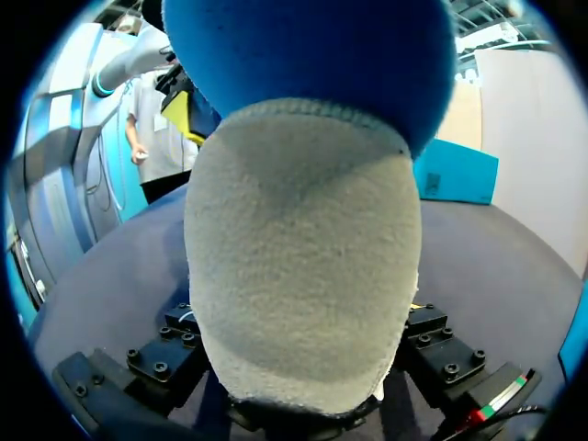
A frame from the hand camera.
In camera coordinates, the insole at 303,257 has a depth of 4.2 cm.
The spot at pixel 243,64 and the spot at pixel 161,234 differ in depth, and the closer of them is the spot at pixel 243,64.
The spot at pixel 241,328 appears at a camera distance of 4.4 cm.
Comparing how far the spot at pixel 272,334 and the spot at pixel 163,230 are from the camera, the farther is the spot at pixel 163,230.
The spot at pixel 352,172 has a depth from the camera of 4.1 cm.
